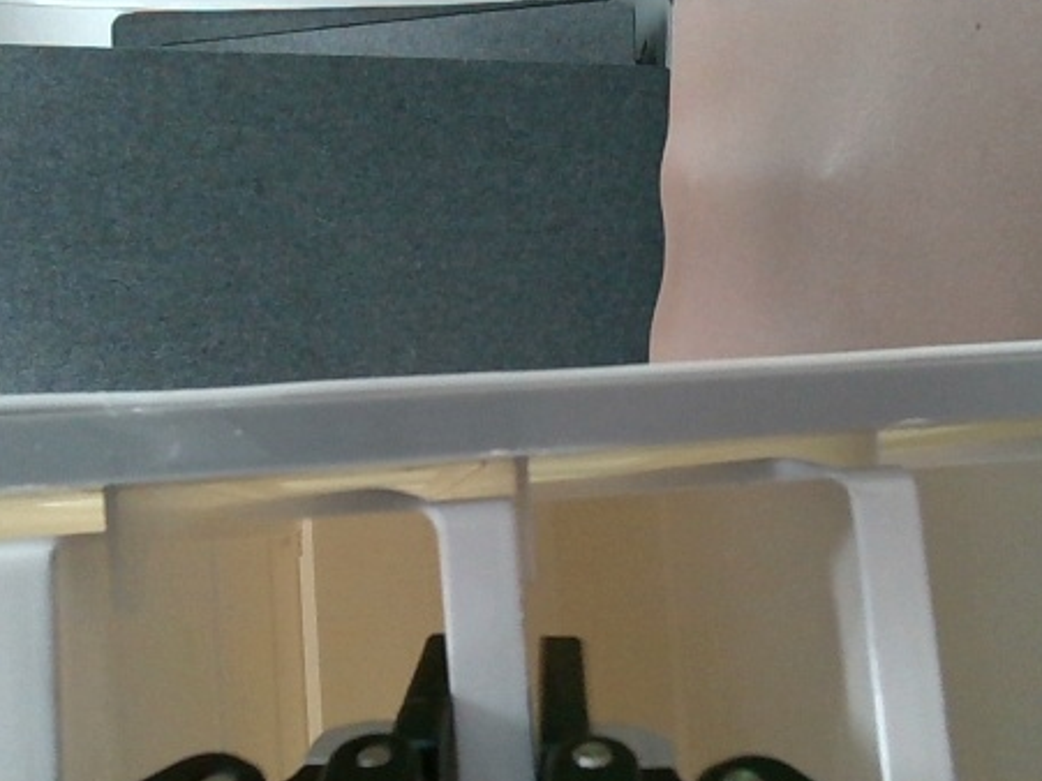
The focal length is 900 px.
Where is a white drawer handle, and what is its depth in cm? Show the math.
Location: (484, 594)
Endpoints: (454, 717), (533, 710)
Size in pixels = sqrt((533 - 454)^2 + (717 - 710)^2) = 79 px
Real size ≈ 1.2 cm
Depth = focal length * real size / size in pixels = 900 * 1.2 / 79 = 13.7 cm
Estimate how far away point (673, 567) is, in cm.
26.7
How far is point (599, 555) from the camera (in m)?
0.277
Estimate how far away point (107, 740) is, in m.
0.128
